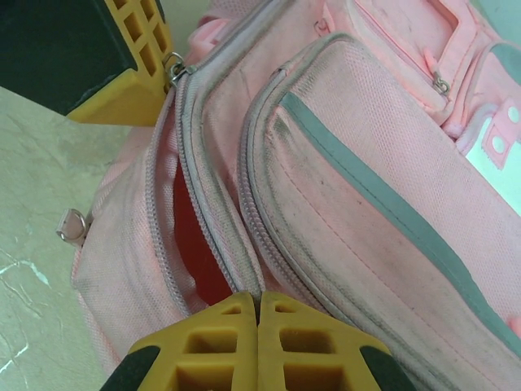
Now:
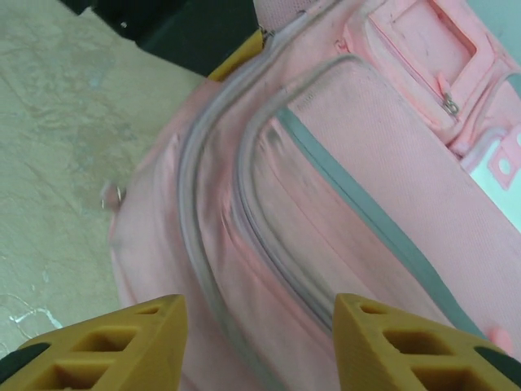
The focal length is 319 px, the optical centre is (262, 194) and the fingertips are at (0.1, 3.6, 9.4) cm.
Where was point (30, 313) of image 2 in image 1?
[13, 265]
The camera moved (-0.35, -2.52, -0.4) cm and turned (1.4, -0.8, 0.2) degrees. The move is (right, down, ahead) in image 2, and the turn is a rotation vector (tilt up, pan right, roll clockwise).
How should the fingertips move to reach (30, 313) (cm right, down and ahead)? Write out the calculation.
Match in image 1: (13, 265)
Lens distortion: small
With the camera's turn undone = (13, 265) rotated by (-1.4, 0.8, -0.2) degrees = (19, 273)
Disparity in y = 273 - 313 = -40 px
Pixels from centre = 273 - 194 = 79 px
Depth = (focal length · move down - pixels from centre · move ahead) / disparity = (319 · (-2.52) - 79 · (-0.4)) / (-40) = (-803.88 - (-31.6)) / (-40) = -772.28 / (-40) = 19.3 cm
Right of the camera ≈ -14.2 cm
Down from the camera ≈ 7.3 cm
Offset = (right, down, depth) - fingertips = (-14.2, 7.3, 19.3) - (0.1, 3.6, 9.4) = (-14.3, 3.7, 9.9) cm
Between the fingers? no
